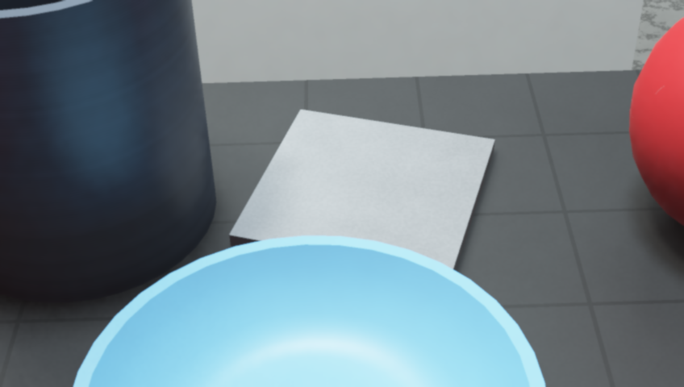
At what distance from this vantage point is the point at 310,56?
2.264ft

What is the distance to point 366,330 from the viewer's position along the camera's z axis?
24.6 cm

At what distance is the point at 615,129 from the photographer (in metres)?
0.314

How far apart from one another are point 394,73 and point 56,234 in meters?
0.467

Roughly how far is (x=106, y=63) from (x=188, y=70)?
2.8 cm

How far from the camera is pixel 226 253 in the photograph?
24.7cm

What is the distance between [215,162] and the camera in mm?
306

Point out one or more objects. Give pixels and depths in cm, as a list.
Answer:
- tile (369, 185): 29.1 cm

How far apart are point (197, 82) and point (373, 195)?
5.7 cm

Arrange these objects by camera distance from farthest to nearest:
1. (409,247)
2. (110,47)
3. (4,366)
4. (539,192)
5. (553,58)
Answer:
(553,58), (539,192), (409,247), (4,366), (110,47)

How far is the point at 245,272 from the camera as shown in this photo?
24.7cm

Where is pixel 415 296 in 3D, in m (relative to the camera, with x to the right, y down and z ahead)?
(0.016, 0.023, 0.243)

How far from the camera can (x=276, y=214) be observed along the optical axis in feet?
0.926

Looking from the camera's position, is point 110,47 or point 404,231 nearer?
point 110,47

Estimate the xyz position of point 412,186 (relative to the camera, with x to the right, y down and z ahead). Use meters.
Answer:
(0.019, -0.002, 0.290)

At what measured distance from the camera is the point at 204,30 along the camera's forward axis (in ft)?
2.220

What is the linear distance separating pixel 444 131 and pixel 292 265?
0.079m

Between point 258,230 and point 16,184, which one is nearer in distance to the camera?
point 16,184
